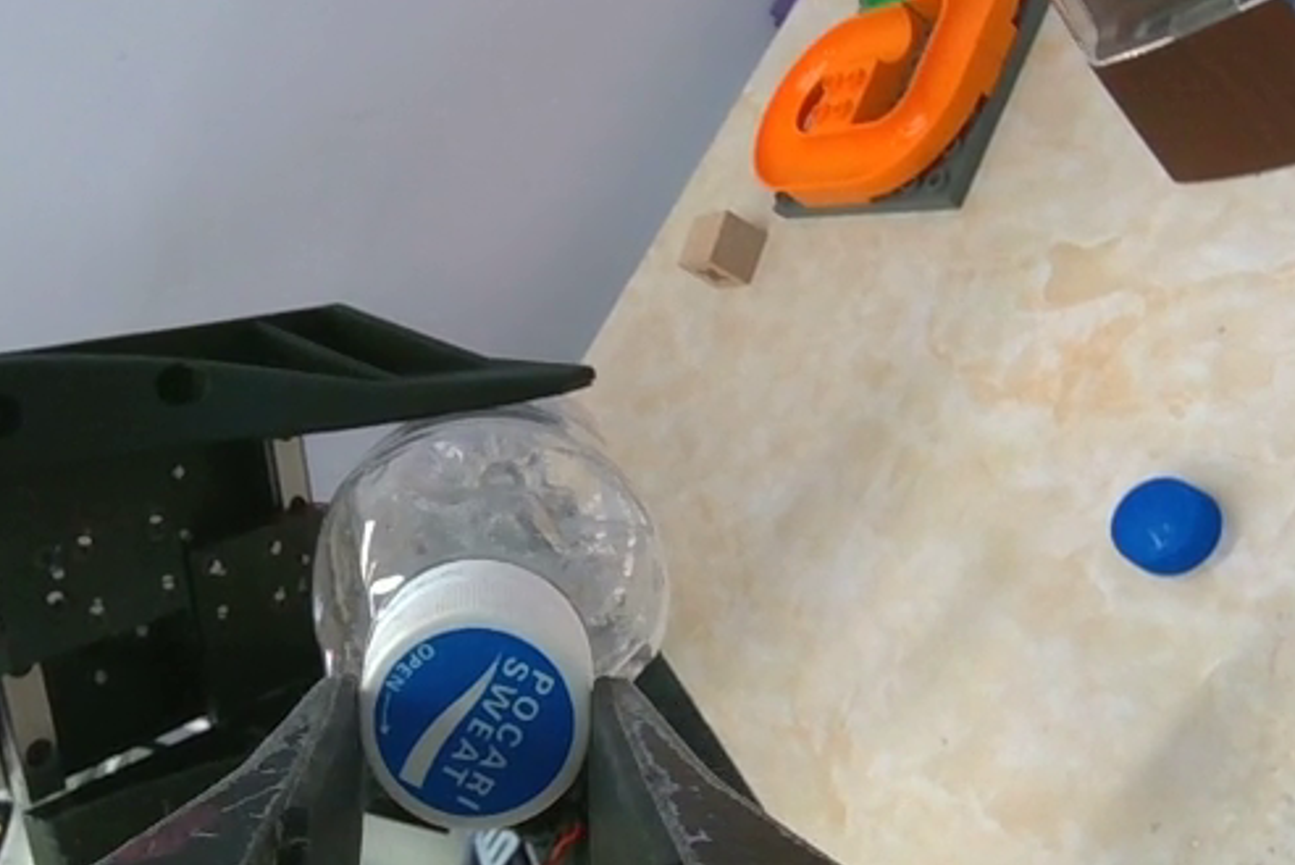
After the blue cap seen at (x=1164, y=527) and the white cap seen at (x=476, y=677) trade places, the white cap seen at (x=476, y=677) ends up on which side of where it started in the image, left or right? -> right
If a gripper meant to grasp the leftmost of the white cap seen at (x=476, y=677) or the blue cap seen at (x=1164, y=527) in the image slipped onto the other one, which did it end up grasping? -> the blue cap
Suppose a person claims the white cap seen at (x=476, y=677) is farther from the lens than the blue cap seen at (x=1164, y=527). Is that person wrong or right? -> wrong
